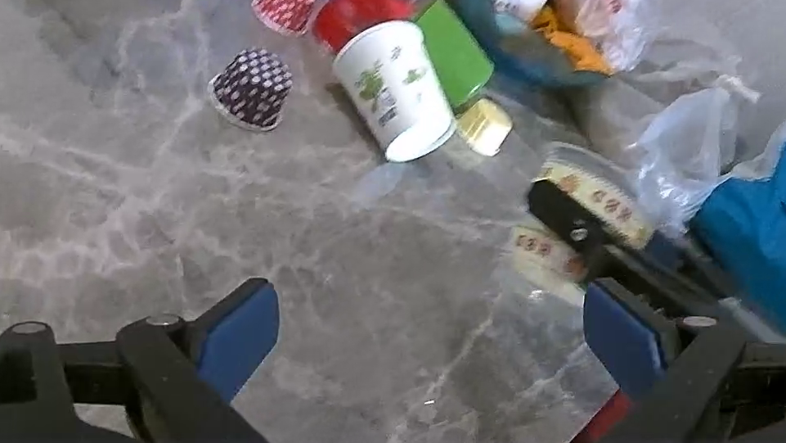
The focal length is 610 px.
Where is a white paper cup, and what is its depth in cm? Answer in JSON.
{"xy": [383, 69], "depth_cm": 40.3}
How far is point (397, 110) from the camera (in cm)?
39.5
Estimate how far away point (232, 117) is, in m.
0.338
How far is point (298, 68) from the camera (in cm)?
42.7
